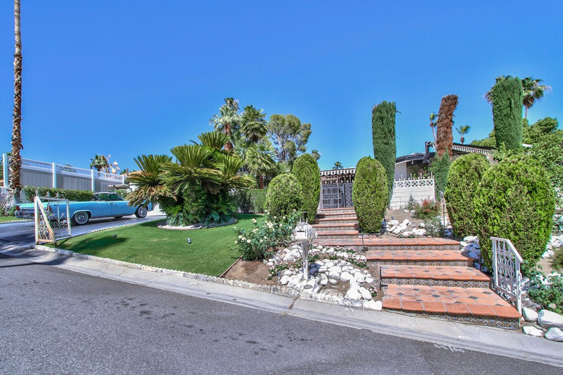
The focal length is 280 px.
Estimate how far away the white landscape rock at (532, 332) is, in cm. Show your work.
Endpoints: (521, 328), (543, 334)
True span ≈ 26.3 cm
Span in the image = √((543 − 521)² + (334 − 328)²) = 23 px
Depth = focal length × true span ÷ span in the image = 280 × 26.3 ÷ 23 = 320.2 cm
